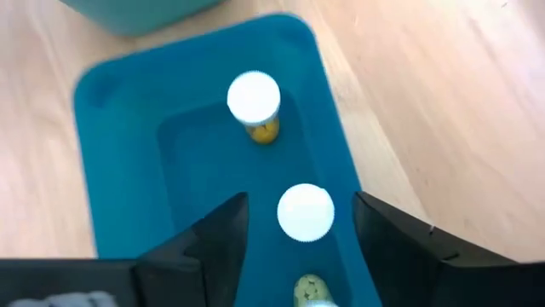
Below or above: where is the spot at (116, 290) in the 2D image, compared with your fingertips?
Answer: Below
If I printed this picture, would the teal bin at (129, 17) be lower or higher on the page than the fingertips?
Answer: Higher
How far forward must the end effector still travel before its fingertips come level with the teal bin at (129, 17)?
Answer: 11.1 cm
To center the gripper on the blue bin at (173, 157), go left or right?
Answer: Left
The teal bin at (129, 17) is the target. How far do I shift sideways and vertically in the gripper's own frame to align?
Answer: 10.9 cm left, 7.8 cm up
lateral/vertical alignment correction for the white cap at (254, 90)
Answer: 2.0 cm left, 3.8 cm up
